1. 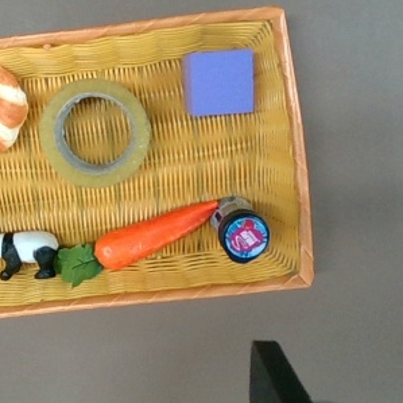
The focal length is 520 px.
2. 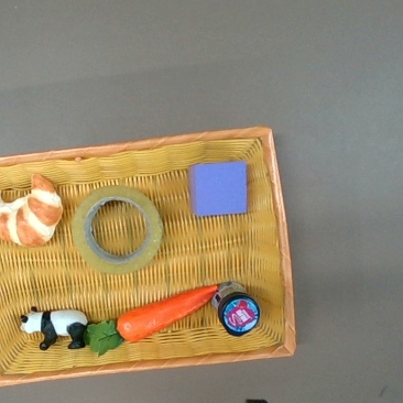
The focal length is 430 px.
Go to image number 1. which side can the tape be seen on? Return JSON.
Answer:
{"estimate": "left"}
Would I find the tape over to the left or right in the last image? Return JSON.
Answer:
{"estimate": "left"}
